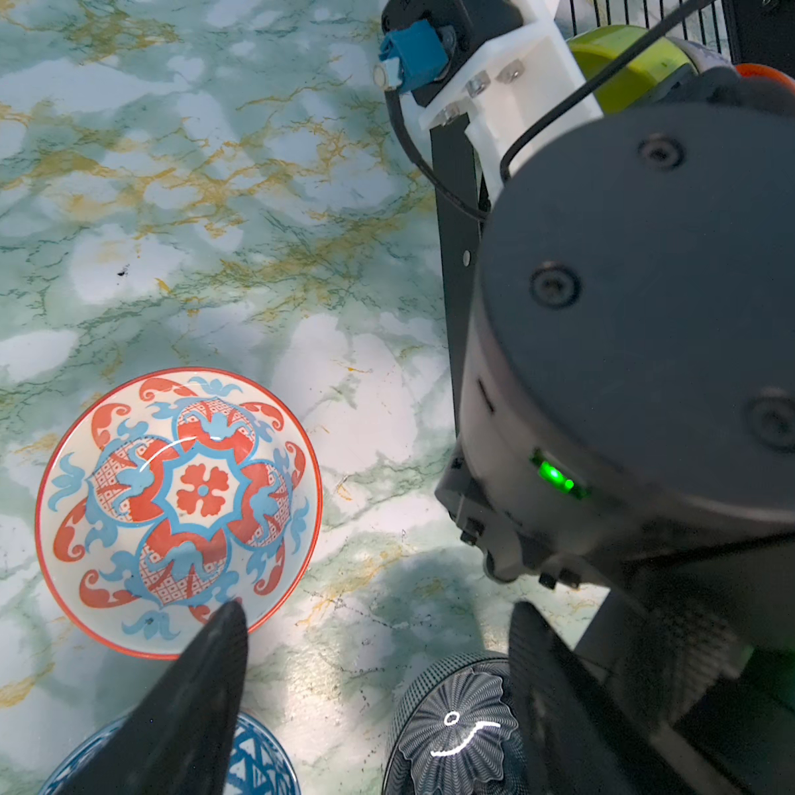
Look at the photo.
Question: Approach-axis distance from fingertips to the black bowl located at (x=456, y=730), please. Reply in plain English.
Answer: The approach-axis offset between the TCP and the black bowl located at (x=456, y=730) is 8.7 centimetres.

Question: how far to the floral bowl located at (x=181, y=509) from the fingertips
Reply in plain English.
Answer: The Euclidean distance from the gripper fingertips to the floral bowl located at (x=181, y=509) is 18.8 centimetres.

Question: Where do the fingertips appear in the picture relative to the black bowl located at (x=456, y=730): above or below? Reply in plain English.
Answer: In the picture, the fingertips are above the black bowl located at (x=456, y=730).

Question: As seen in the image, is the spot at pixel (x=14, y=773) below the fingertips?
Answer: Yes.

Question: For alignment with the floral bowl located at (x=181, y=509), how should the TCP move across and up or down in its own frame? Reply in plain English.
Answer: In gripper coordinates, pointing the fingers straight at the floral bowl located at (x=181, y=509) calls for a shift of 10.5 centimetres to the left and 8.8 centimetres down.

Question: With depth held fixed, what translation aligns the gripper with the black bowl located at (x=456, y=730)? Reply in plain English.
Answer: The gripper is lined up with the black bowl located at (x=456, y=730) once it moves 5.3 centimetres to the right and 21.5 centimetres down.

